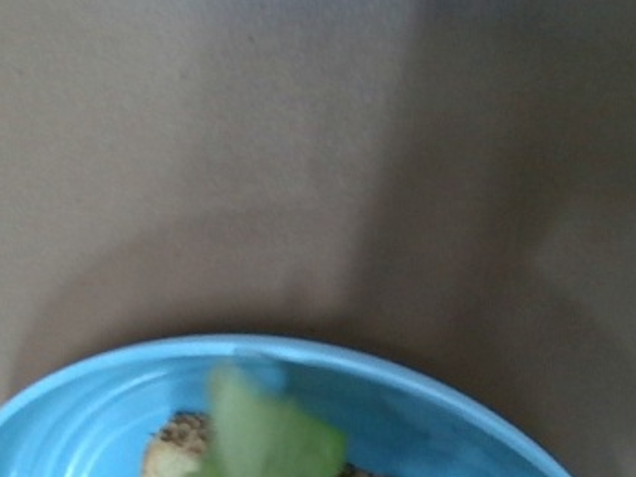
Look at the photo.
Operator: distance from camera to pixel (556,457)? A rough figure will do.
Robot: 18 centimetres or so.
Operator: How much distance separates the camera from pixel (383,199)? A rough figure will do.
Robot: 16 centimetres.
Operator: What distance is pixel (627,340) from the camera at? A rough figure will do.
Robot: I'd estimate 16 centimetres.
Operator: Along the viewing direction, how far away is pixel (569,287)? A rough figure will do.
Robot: Looks like 16 centimetres.
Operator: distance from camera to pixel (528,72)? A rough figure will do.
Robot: The camera is 15 centimetres from pixel (528,72).
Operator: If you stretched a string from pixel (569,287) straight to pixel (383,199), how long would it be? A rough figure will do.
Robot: They're about 5 centimetres apart.
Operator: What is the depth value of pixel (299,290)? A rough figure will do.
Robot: The depth is 17 centimetres.
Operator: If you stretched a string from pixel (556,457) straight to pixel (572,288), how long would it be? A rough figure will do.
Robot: Just about 5 centimetres.
